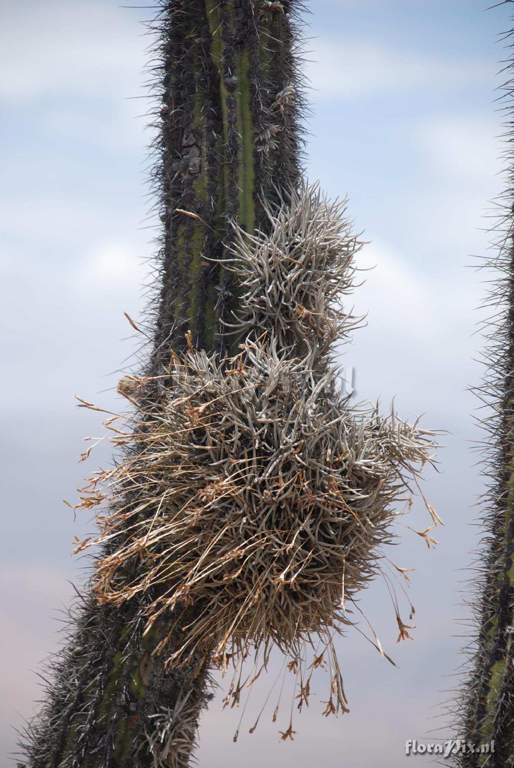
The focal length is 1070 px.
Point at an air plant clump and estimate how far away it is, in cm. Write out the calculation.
Position in the image: (258, 463)
Opposite edges: (231, 693), (315, 186)
Size in pixels = √((315 - 231)² + (693 - 186)²) = 514 px
Real size ≈ 41.0 cm
Distance = focal length × real size / size in pixels = 1070 × 41.0 / 514 = 85.4 cm
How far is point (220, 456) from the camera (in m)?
0.84
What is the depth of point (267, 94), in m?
0.93
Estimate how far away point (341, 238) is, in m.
0.92
